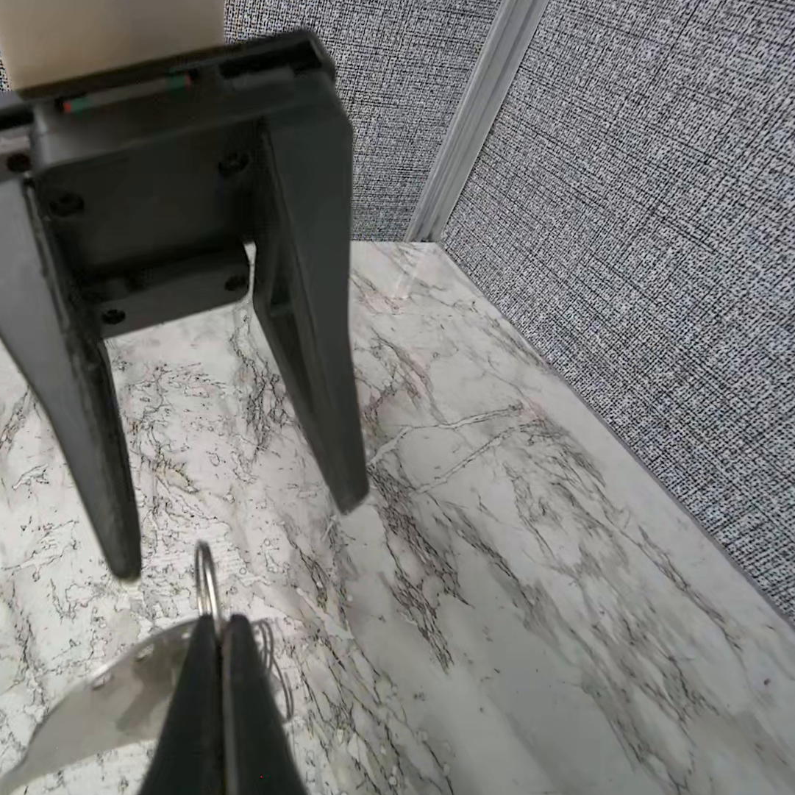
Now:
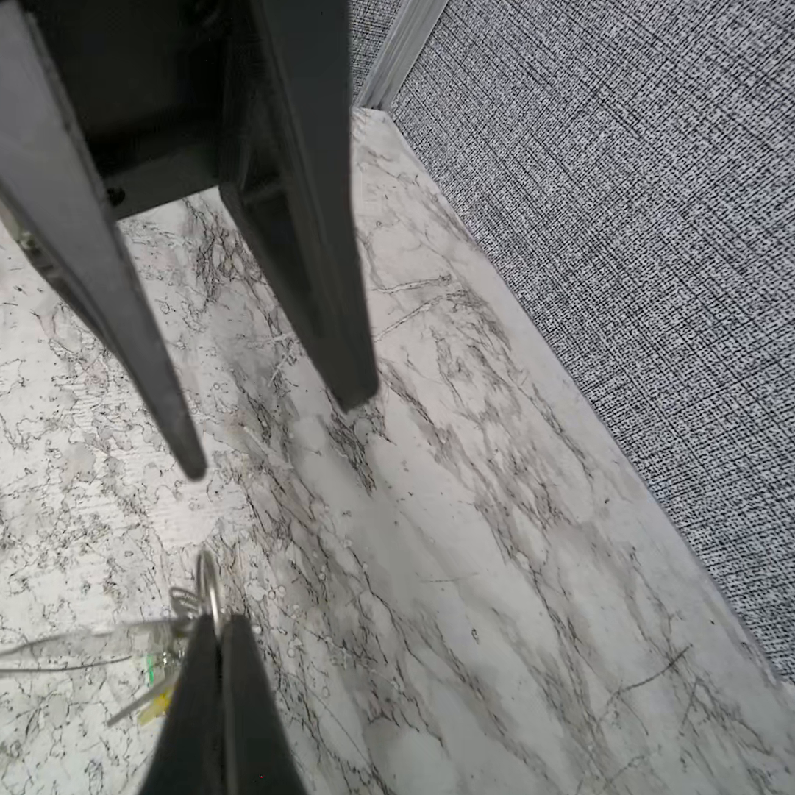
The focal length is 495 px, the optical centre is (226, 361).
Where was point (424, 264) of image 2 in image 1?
[490, 394]
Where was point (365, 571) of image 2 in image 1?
[446, 774]
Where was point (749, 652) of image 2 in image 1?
out of view
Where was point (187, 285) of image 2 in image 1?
[238, 434]
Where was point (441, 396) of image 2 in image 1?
[525, 546]
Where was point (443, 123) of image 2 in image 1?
[495, 249]
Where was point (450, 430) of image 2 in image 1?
[540, 588]
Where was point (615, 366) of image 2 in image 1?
[745, 502]
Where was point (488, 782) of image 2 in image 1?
out of view
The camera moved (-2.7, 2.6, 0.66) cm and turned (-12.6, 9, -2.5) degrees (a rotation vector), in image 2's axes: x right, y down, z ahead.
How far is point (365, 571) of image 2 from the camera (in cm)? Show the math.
Same point in image 1: (446, 774)
Lens distortion: small, but non-square pixels can throw off triangulation
Estimated depth ≈ 35.6 cm
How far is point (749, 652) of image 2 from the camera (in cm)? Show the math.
Same point in image 1: out of view, so can't triangulate
Estimated depth ≈ 42.0 cm
